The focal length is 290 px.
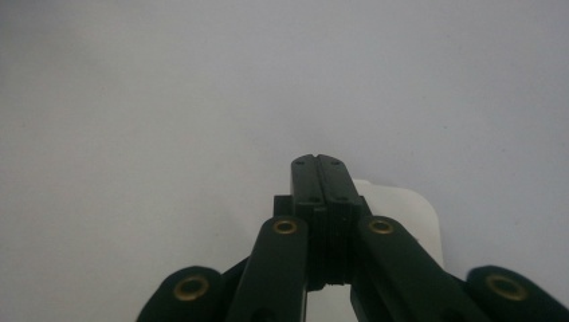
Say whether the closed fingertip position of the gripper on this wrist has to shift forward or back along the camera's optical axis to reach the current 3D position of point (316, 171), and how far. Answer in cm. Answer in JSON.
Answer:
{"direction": "back", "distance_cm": 1.8}

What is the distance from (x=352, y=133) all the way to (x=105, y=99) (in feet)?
0.565

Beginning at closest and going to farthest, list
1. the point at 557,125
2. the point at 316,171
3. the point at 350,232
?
the point at 350,232 → the point at 316,171 → the point at 557,125

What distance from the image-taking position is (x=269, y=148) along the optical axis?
18.7 centimetres

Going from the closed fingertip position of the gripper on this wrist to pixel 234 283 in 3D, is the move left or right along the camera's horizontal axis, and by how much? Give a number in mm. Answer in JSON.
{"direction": "left", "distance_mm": 19}

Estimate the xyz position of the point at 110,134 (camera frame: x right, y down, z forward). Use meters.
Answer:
(-0.114, -0.018, 0.191)

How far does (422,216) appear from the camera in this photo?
134mm

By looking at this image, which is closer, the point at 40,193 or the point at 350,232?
the point at 350,232

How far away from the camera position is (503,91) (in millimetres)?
208

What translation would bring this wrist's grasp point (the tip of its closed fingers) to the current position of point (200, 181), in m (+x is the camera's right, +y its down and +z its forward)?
(-0.059, 0.004, 0.064)

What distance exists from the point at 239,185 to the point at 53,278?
0.109 m

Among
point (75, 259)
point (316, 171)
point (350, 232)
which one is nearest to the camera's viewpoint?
point (350, 232)

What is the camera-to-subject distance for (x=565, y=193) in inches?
6.88

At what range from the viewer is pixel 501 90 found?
0.209 metres

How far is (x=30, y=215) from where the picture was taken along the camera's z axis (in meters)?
0.167

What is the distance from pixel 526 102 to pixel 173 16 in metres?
0.277

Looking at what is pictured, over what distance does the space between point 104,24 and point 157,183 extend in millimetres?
156

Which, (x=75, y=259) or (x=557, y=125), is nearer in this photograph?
(x=75, y=259)

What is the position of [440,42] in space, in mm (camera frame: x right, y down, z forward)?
(125, -95, 229)

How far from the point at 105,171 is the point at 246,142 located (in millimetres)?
89

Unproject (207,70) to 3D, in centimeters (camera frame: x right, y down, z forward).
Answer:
(-5.6, -6.8, 21.5)

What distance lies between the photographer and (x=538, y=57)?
223 millimetres

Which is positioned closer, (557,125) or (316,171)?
(316,171)

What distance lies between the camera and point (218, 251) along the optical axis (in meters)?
0.159

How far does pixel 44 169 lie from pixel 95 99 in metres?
0.056

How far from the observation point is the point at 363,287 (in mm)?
68

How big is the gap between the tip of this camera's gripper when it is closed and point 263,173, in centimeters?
7.0
